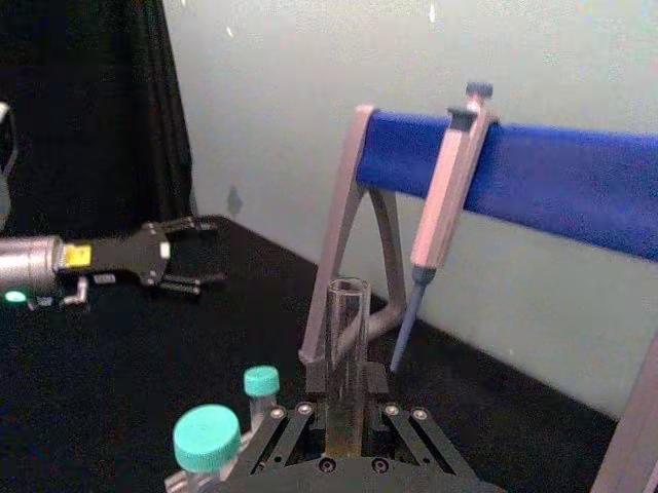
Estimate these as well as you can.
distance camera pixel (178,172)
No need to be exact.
Approx. 989 mm.

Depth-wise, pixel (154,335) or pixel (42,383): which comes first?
Pixel (42,383).

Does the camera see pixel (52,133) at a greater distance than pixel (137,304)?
Yes.

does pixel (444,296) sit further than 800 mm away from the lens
No.

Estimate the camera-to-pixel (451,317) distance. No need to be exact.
Approx. 498 mm.

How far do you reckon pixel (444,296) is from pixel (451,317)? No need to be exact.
Approx. 28 mm.

